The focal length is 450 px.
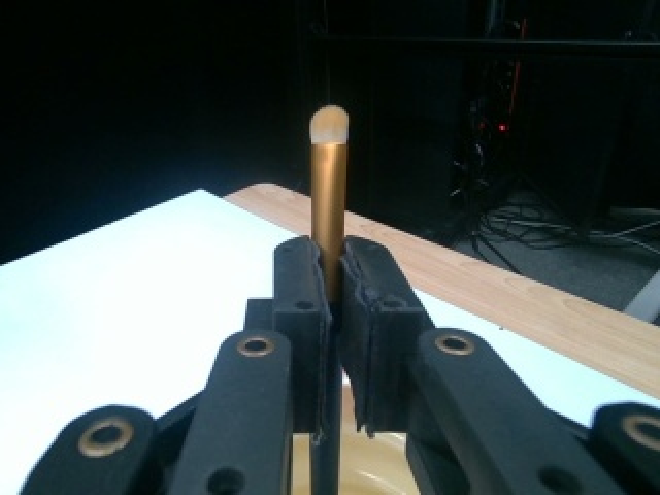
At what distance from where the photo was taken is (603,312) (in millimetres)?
375

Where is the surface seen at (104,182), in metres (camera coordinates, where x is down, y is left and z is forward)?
(-0.143, 0.496, 0.940)

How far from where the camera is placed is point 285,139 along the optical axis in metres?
1.409

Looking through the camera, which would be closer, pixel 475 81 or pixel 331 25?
pixel 331 25

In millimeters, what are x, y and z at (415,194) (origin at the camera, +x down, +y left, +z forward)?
(-195, -312, 1700)

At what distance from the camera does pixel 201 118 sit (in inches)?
43.95

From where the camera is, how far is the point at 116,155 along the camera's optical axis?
3.114 feet

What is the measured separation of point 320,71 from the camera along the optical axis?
1.387 m

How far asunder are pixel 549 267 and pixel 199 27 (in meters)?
1.348

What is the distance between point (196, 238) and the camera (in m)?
0.448

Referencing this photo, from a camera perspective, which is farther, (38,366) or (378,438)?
(38,366)

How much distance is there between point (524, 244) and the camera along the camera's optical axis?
5.715 feet

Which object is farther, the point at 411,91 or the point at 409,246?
the point at 411,91

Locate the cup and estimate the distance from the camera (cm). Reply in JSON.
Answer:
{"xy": [368, 465], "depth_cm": 18.6}

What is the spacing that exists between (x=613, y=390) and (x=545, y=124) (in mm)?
1737

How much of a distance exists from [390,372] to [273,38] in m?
1.356

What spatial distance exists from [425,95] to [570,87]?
52.3 cm

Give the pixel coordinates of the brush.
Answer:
(326, 186)

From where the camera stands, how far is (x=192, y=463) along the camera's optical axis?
4.6cm
